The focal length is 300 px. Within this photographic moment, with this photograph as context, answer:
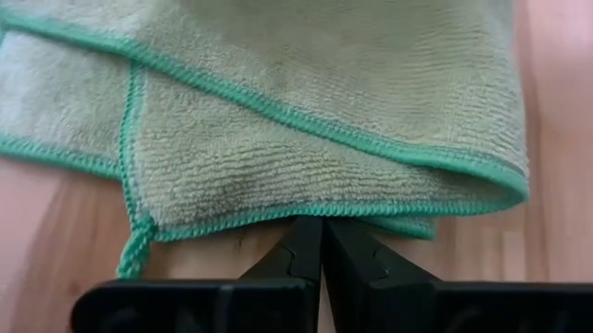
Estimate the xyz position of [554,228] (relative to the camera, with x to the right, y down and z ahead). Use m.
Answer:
(0.108, 0.025, 0.125)

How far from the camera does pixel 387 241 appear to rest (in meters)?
0.111

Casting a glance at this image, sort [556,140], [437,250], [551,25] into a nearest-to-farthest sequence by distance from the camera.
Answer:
[437,250] → [556,140] → [551,25]

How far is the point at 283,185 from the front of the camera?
3.68 inches

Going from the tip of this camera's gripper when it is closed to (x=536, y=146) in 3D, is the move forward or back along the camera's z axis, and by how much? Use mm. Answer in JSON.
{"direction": "forward", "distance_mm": 26}

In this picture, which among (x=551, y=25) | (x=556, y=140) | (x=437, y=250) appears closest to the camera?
(x=437, y=250)

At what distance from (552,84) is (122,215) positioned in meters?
0.199

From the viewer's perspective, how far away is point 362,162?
99 mm

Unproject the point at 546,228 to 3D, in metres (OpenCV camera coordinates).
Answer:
(0.104, 0.025, 0.124)

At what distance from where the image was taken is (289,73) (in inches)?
4.30

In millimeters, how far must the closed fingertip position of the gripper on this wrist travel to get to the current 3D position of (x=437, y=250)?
45

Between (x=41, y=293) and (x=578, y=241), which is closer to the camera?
(x=41, y=293)

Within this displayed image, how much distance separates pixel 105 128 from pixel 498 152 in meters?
0.130

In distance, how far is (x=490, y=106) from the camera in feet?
0.325

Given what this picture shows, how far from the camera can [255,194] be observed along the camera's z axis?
93mm

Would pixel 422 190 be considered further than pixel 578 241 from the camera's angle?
No

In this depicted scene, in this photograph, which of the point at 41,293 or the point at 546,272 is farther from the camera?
the point at 546,272

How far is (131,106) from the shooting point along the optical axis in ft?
0.333

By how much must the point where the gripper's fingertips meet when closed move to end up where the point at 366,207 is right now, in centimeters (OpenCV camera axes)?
(1.1, -0.7, -1.5)

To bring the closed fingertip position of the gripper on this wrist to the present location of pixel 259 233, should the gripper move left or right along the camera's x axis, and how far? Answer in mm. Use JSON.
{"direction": "left", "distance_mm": 23}

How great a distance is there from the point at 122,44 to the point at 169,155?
4.3cm

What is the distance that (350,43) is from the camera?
0.386 ft

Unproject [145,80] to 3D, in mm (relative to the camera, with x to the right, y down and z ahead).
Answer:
(-53, -31, 104)

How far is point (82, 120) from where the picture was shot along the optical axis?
3.97 inches

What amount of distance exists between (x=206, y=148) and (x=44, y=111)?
0.190 feet

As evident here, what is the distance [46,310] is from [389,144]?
117 mm

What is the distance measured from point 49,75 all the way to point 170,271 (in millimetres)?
80
